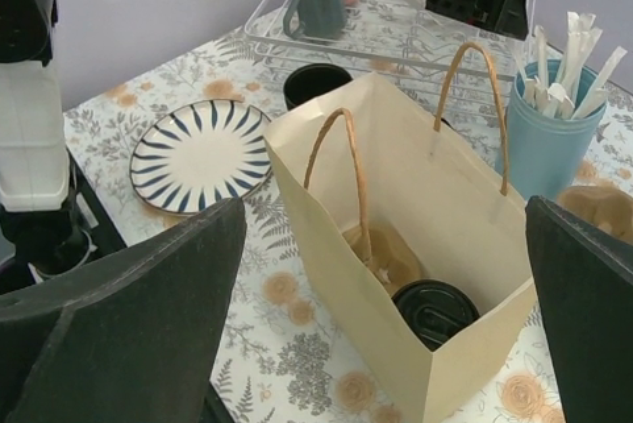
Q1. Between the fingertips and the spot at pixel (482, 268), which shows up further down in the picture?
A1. the spot at pixel (482, 268)

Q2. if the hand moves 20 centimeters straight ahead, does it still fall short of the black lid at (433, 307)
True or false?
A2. false

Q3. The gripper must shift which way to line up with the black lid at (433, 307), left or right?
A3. right

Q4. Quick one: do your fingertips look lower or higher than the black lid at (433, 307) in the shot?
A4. higher

